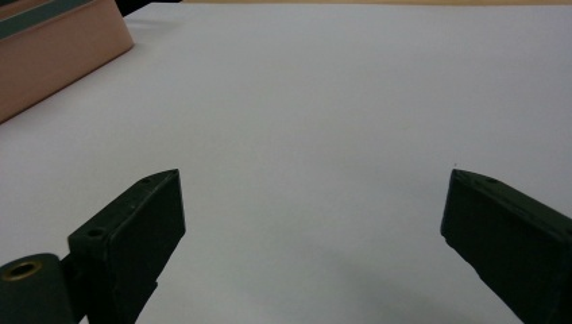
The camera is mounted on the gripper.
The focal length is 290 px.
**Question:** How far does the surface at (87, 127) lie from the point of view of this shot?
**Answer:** Approx. 0.296 m.

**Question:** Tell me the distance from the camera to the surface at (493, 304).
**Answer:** Approx. 0.122 m.

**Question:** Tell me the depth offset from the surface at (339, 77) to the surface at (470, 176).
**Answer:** Approx. -0.184 m.

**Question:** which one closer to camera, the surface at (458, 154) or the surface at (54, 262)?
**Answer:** The surface at (54, 262).

